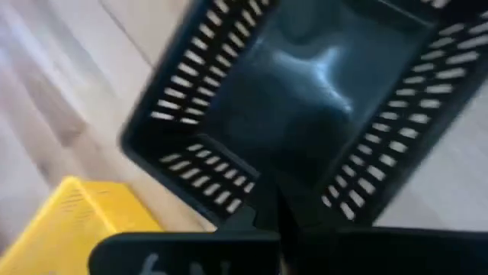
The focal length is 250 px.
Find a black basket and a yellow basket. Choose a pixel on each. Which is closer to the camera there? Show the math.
Black basket: pixel (313, 88), depth: about 16.4 cm
Yellow basket: pixel (48, 254), depth: about 23.2 cm
Compare the depths: 16.4 < 23.2
Closer: black basket
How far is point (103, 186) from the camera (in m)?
0.21
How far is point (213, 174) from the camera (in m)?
0.15
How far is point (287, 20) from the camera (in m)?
0.17
